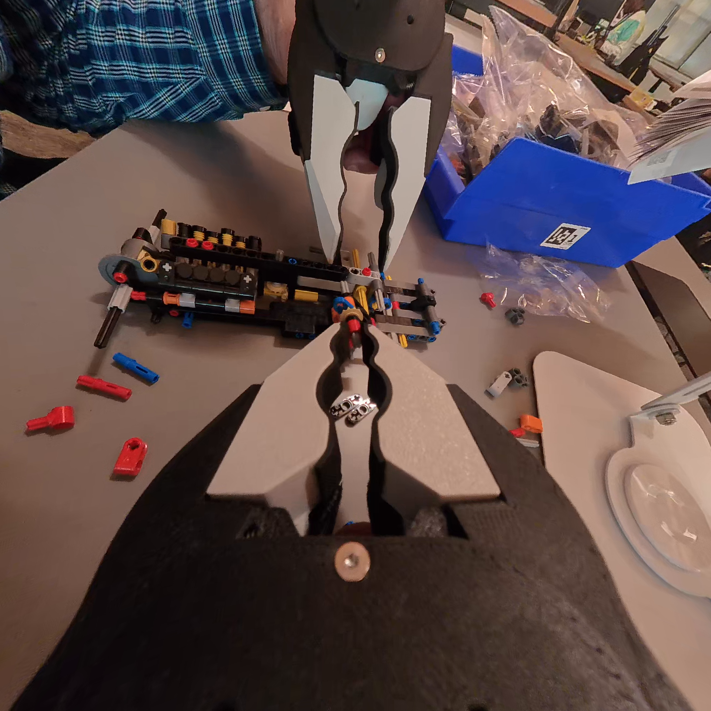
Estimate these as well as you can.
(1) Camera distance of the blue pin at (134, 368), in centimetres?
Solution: about 15cm
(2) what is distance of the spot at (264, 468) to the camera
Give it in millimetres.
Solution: about 68mm
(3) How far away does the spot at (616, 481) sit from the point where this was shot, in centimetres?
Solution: about 20cm
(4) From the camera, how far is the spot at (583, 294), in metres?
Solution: about 0.31m
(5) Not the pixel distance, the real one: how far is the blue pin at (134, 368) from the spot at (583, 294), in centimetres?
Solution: about 39cm
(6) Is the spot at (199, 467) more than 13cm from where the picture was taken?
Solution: no
